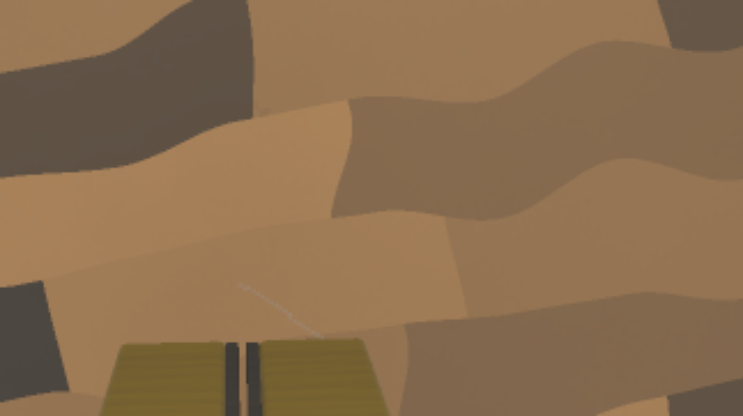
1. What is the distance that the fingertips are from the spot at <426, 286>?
2.9 cm
